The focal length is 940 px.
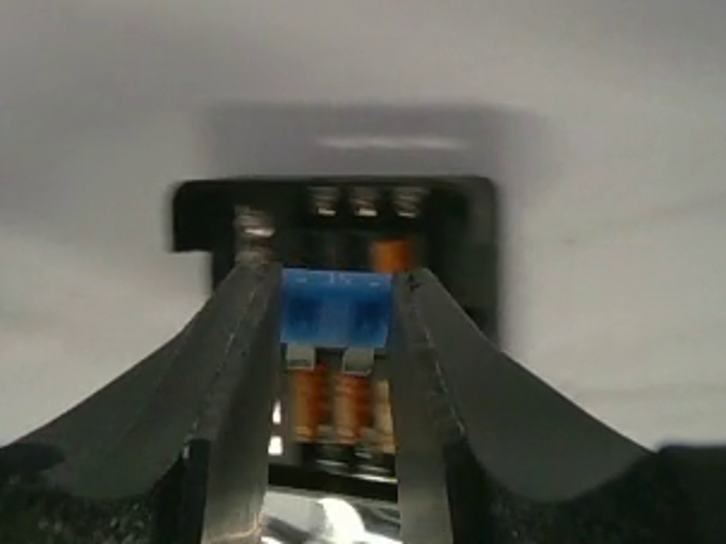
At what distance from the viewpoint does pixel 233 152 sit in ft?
0.946

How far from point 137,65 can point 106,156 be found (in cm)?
3.2

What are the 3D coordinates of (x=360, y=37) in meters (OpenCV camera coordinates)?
(-0.001, -0.068, 0.267)

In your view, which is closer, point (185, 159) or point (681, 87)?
point (681, 87)

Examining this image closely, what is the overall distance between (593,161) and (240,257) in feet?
0.326

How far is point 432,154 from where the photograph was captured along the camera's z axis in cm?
26.5

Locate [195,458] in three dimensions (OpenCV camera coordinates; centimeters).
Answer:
(-1.3, 1.5, 7.7)

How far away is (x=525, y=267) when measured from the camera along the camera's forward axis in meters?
0.260

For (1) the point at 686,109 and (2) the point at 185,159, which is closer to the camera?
(1) the point at 686,109

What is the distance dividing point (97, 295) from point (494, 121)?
14.7 cm

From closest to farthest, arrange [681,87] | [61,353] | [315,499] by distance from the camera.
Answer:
[681,87] < [315,499] < [61,353]

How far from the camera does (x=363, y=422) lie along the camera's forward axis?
250 mm

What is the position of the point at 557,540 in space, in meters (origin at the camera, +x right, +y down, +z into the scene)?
(0.009, 0.013, 0.047)

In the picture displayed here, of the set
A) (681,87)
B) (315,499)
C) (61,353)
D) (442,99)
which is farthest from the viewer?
(61,353)

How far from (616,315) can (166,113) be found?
0.491 ft

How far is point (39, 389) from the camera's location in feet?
1.085

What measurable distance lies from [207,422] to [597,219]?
0.184 metres

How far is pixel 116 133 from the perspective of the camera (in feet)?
0.996

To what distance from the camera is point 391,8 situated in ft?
0.862

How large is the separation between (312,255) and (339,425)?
4.5 centimetres

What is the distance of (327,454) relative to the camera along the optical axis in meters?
0.259

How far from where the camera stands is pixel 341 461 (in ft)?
0.843

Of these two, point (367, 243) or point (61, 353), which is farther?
point (61, 353)
